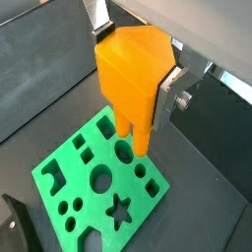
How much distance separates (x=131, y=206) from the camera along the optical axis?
0.325m

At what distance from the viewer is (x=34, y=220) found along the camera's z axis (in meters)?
0.362

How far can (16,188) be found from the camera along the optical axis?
0.394 meters

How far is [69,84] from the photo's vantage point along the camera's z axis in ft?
1.744

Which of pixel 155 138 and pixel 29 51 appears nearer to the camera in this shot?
pixel 155 138

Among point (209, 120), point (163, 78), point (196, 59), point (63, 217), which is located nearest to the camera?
point (196, 59)

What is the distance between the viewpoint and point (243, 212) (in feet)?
1.159

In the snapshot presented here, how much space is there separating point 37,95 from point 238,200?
604 millimetres

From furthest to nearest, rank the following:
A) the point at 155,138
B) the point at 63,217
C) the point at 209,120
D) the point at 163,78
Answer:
the point at 155,138 → the point at 209,120 → the point at 63,217 → the point at 163,78

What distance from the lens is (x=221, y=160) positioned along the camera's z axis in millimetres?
381

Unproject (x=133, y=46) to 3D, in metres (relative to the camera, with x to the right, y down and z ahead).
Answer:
(0.009, -0.051, 0.132)

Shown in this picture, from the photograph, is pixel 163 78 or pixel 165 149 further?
pixel 165 149

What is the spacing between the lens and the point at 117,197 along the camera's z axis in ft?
1.146

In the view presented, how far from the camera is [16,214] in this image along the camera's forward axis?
0.317 meters

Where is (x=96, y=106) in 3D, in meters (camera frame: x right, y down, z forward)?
(-0.085, -0.046, 0.498)

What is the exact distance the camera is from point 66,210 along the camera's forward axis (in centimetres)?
35.1

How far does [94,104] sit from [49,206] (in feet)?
0.851

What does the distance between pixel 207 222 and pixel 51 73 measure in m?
0.546

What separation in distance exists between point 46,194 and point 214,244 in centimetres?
37.8

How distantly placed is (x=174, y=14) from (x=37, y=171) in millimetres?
386

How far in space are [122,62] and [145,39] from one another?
3.0cm

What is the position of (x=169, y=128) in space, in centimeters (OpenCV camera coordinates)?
(14.0, 0.6, 46.0)

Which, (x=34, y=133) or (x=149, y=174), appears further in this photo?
(x=34, y=133)
